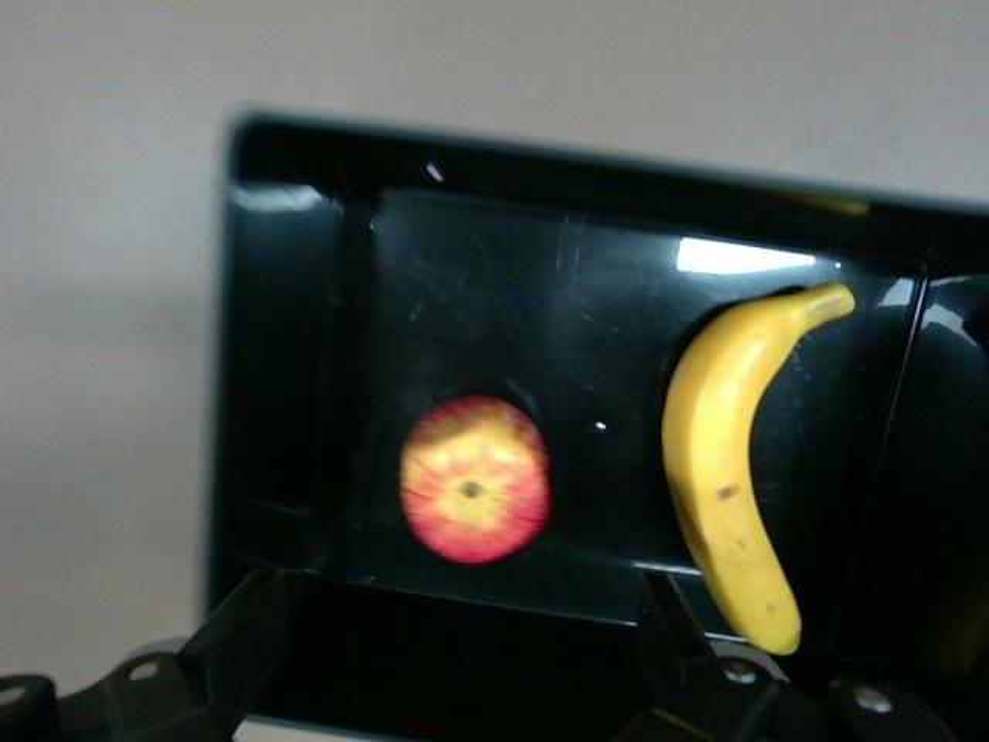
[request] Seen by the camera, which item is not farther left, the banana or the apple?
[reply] The banana
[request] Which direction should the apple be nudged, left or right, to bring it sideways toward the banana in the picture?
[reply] Right
